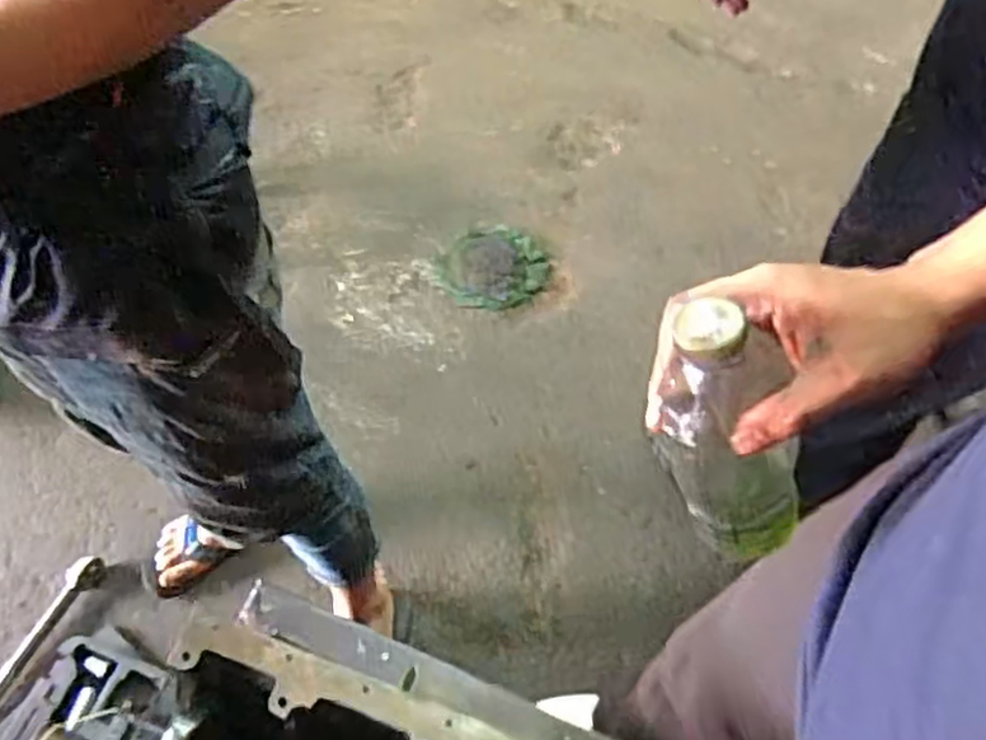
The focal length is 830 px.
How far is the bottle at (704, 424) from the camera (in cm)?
42.9
